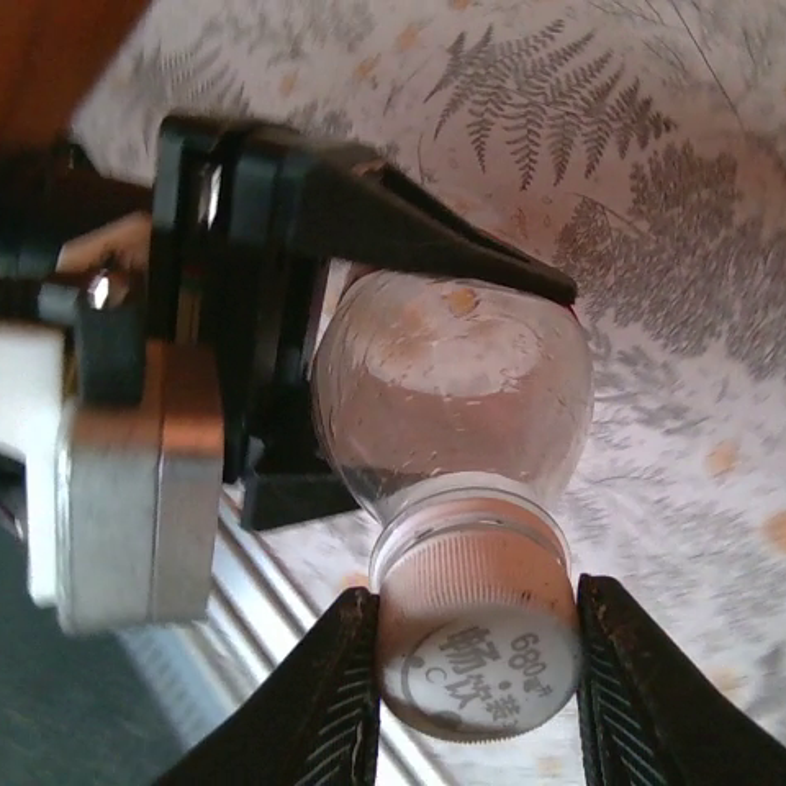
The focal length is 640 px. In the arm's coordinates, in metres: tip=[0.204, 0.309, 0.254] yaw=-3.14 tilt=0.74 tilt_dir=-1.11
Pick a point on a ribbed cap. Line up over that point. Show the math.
Ribbed cap: at (485, 675)
Where the gripper would land: (475, 612)
Gap right in the picture ≈ 0.007 m
Gap up in the picture ≈ -0.005 m
Picture right, in the arm's axes = (cos(yaw), sin(yaw)) = (cos(-3.14), sin(-3.14)) = (-1.000, -0.002)
Picture up, in the arm's axes = (-sin(yaw), cos(yaw)) = (0.002, -1.000)
Move = gap right · picture right + gap up · picture up = 0.007 · (-1.000, -0.002) + (-0.005) · (0.002, -1.000) = (-0.007, 0.005) m
Goal = tip + move = (0.204, 0.309) + (-0.007, 0.005) = (0.197, 0.314) m
Distance to move = √((-0.007)² + 0.005²) = 0.009 m
Lined up before moving (within 0.02 m)? 0.009 < 0.02, so yes
